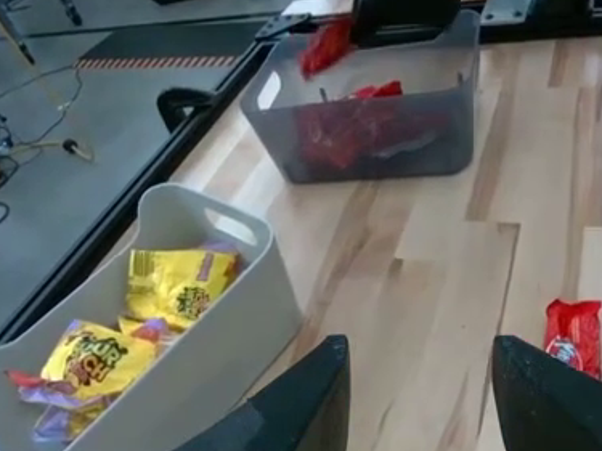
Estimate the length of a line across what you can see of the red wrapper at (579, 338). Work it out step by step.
Actual size ~ 2.9 cm
Edges: (545, 338), (599, 338)
Size in the image = 599 - 545 = 54 px
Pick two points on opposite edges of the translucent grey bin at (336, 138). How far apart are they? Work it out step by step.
Actual size ~ 19.4 cm
Edges: (243, 106), (474, 91)
Size in the image = sqrt((474 - 243)**2 + (106 - 91)**2) = 231 px
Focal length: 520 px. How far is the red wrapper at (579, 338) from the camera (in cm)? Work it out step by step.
Depth = focal length * actual size / size in the image = 520 * 2.9 / 54 = 27.9 cm
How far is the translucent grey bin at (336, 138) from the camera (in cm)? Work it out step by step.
Depth = focal length * actual size / size in the image = 520 * 19.4 / 231 = 43.7 cm
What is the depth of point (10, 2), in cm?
350.4
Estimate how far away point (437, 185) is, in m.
0.433
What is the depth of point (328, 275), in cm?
39.3
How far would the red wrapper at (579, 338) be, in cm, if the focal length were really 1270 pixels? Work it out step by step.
Depth = focal length * actual size / size in the image = 1270 * 2.9 / 54 = 68.2 cm
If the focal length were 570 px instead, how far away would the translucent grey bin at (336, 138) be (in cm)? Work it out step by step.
Depth = focal length * actual size / size in the image = 570 * 19.4 / 231 = 47.9 cm
